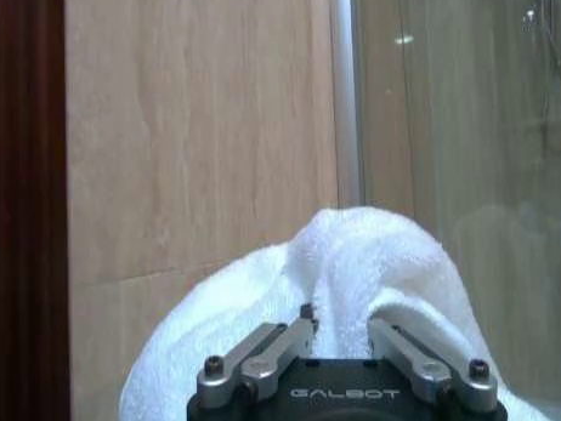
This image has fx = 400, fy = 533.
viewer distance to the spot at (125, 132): 0.385 metres
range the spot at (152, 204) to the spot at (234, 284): 0.221 metres
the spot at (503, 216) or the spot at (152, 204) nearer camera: The spot at (152, 204)
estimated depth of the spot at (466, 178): 0.640 metres
